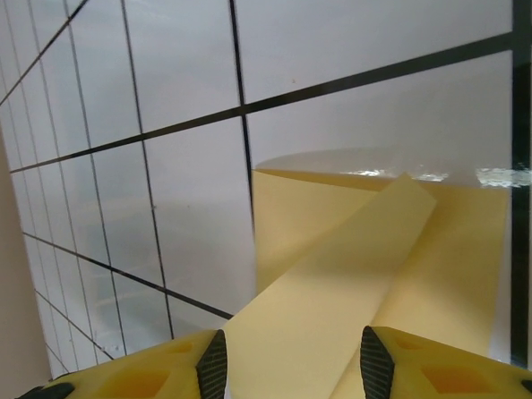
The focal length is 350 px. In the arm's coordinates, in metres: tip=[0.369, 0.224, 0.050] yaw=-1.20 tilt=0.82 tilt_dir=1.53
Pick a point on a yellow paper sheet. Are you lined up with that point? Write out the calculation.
Yellow paper sheet: pixel (293, 341)
Spot straight below the gripper: (369, 304)
Error right in the picture ≈ -0.037 m
Error up in the picture ≈ -0.028 m
Picture right, in the arm's axes = (cos(yaw), sin(yaw)) = (cos(-1.20), sin(-1.20)) = (0.362, -0.932)
Picture up, in the arm's axes = (-sin(yaw), cos(yaw)) = (0.932, 0.362)
Move = error right × picture right + error up × picture up = -0.037 × (0.362, -0.932) + (-0.028) × (0.932, 0.362) = (-0.039, 0.024) m
Target = tip + move = (0.369, 0.224) + (-0.039, 0.024) = (0.330, 0.248) m
Distance to move = √((-0.039)² + 0.024²) = 0.046 m
Lined up (within 0.02 m)? 0.046 ≥ 0.02, so no
